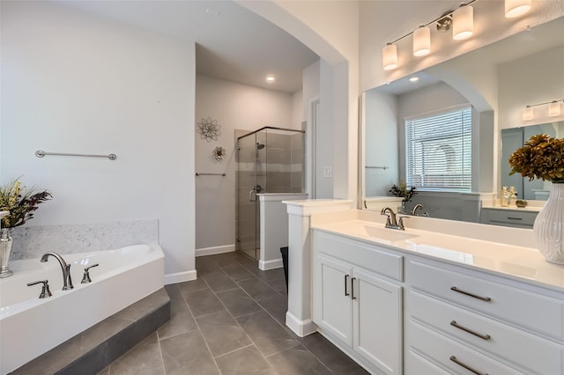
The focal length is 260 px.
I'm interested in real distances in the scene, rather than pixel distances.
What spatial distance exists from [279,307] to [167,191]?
1.80m

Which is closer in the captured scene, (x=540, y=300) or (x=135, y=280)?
(x=540, y=300)

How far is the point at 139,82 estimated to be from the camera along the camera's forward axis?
9.43 ft

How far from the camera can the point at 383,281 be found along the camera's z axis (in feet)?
4.73

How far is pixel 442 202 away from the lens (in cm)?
175

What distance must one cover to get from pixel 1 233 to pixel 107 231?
0.77 meters

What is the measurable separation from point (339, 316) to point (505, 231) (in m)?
1.09

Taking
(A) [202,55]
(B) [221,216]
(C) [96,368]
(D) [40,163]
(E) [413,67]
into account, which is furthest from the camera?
(B) [221,216]

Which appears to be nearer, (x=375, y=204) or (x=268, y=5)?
(x=268, y=5)

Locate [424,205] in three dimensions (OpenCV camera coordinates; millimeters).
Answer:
(1013, 129, 1853)

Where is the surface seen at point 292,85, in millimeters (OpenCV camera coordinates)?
(172, -1724, 4406)

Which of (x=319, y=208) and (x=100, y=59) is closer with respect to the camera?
(x=319, y=208)

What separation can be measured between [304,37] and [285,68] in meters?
1.69

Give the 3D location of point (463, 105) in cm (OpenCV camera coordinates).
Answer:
(112, -51, 160)

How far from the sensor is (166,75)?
9.83ft

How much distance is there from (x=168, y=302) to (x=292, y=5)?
8.32 feet

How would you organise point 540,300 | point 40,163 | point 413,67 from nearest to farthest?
point 540,300, point 413,67, point 40,163

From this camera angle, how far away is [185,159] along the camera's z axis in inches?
122

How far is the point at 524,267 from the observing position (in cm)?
106

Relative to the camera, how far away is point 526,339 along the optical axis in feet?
3.03

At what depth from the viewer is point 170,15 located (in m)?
2.61

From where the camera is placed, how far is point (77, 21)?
259 centimetres

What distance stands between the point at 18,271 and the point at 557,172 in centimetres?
358
